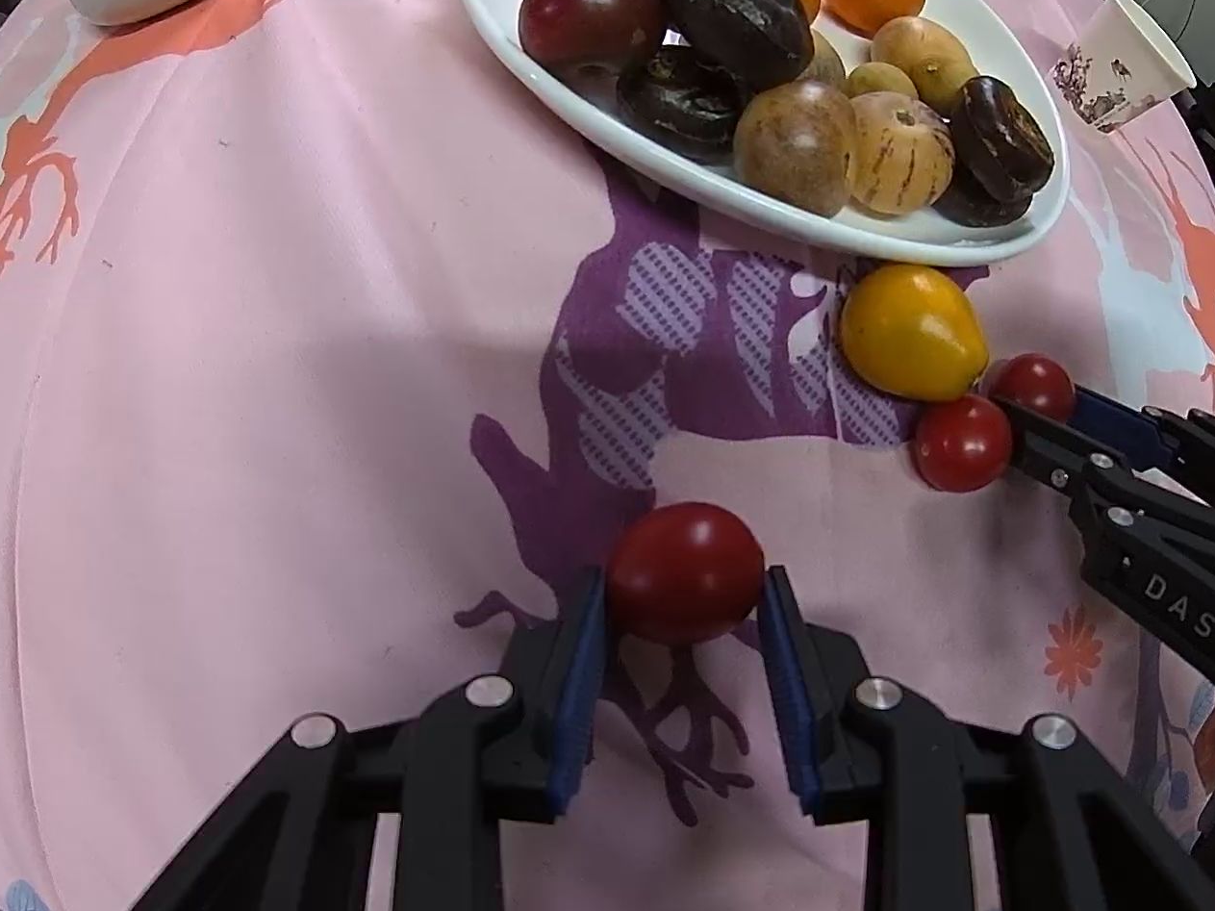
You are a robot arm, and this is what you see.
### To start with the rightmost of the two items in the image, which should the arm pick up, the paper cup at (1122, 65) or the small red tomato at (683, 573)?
The paper cup

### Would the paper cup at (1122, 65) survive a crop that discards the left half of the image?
Yes

